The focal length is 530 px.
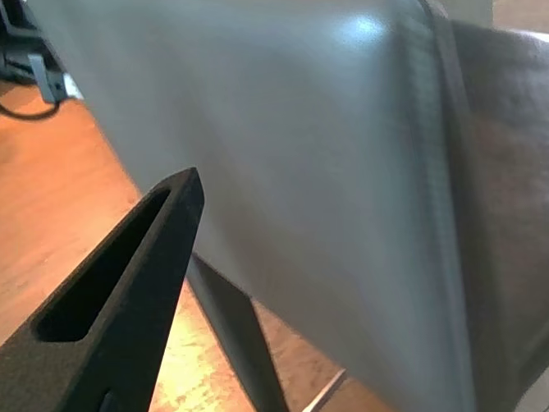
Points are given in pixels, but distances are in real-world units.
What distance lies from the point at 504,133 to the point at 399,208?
27.6 cm

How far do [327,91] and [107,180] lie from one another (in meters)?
1.551

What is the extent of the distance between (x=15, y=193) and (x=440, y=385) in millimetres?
1703

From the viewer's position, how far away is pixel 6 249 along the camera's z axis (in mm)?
1472

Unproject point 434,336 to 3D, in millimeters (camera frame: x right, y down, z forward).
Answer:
(63, 51, 198)

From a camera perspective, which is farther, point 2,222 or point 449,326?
point 2,222

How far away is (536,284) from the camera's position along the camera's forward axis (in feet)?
0.929

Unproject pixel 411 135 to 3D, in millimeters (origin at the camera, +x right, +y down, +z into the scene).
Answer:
(38, -19, 139)

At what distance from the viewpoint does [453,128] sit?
140 millimetres

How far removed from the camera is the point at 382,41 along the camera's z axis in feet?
0.404

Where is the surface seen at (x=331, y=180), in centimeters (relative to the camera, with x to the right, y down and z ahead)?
(2.1, -0.9, 18.2)

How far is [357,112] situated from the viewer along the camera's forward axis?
0.145 meters

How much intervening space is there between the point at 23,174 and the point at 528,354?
69.87 inches

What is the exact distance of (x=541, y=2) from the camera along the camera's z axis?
6.078ft

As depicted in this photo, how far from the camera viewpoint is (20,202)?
5.404 ft

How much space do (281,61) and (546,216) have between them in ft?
0.774

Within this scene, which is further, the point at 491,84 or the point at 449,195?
the point at 491,84

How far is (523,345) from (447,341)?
0.344 ft

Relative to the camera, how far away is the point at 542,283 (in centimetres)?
28.3

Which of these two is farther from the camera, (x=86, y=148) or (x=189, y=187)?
(x=86, y=148)

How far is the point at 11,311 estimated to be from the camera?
128.1 centimetres

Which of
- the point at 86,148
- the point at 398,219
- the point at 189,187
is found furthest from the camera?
the point at 86,148

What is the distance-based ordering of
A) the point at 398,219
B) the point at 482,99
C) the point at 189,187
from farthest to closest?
1. the point at 482,99
2. the point at 398,219
3. the point at 189,187
